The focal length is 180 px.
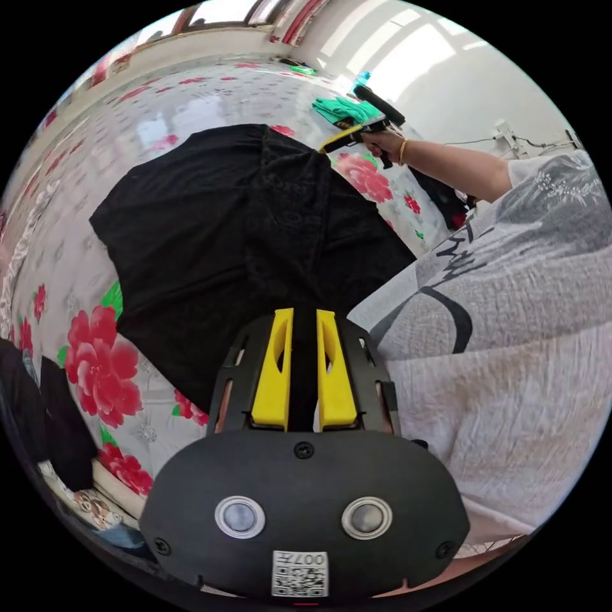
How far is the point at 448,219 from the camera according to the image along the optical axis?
54.5cm

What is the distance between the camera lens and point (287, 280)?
0.868ft

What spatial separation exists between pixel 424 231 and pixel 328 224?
37.3 centimetres

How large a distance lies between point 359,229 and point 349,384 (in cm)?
33.0

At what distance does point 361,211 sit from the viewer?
34.4 cm

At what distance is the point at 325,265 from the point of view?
0.292 m

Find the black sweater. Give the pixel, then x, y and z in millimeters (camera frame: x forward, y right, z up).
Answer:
(242, 216), at (252, -107, 149)

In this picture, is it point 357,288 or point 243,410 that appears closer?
point 243,410

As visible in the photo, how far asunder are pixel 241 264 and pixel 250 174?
0.191m

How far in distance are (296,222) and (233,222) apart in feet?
0.345

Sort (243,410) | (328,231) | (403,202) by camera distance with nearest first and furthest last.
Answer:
(243,410) → (328,231) → (403,202)

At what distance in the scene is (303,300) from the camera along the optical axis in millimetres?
269

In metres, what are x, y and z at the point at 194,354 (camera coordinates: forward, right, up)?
(0.201, -0.150, -0.057)

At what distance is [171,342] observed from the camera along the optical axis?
19.2 centimetres

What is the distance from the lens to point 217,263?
8.98 inches

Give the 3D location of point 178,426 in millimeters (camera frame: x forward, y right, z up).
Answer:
(180, -184, -164)

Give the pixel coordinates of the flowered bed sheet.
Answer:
(159,115)

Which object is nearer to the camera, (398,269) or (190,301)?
(190,301)

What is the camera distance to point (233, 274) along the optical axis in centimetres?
23.5
